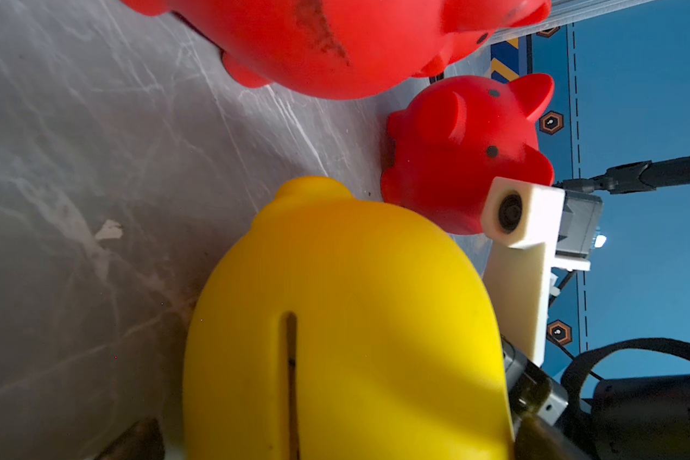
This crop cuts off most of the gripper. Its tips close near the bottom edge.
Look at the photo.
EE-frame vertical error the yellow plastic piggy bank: up by 0.02 metres
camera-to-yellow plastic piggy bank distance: 0.08 metres
